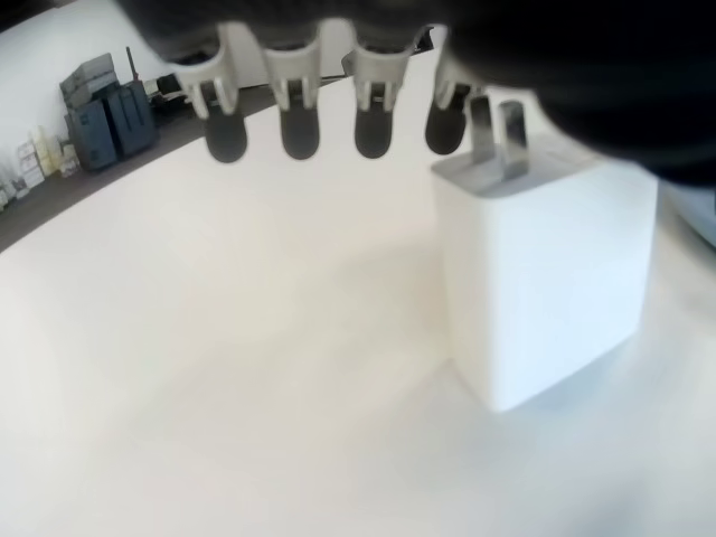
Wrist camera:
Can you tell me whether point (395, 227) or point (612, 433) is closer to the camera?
Point (612, 433).
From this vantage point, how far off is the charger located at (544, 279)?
9.8 centimeters.
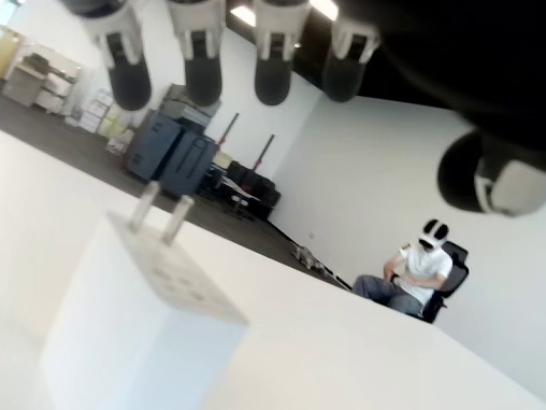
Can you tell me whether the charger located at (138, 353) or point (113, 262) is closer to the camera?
The charger located at (138, 353).
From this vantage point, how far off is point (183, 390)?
10.2 centimeters.
